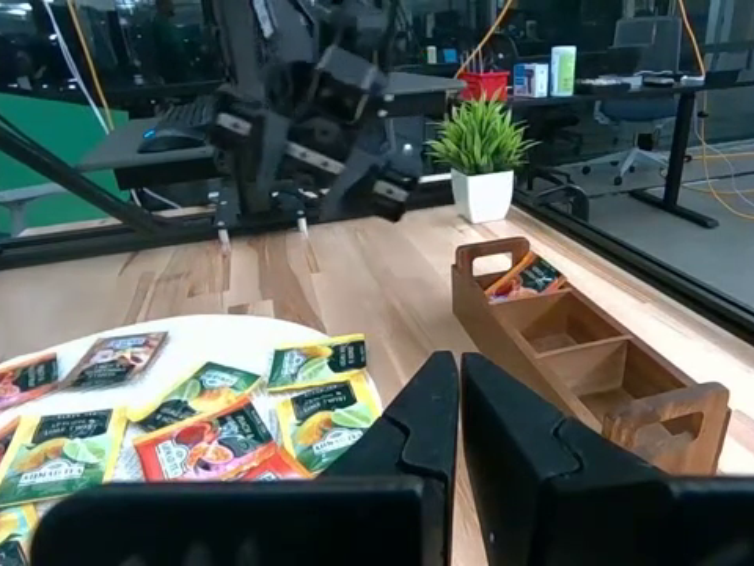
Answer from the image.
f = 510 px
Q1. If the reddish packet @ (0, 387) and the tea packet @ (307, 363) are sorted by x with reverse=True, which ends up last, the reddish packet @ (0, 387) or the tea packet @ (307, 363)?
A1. the reddish packet

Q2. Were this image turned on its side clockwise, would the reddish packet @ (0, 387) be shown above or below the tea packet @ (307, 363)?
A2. above

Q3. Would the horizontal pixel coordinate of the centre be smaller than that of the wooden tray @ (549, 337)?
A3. yes

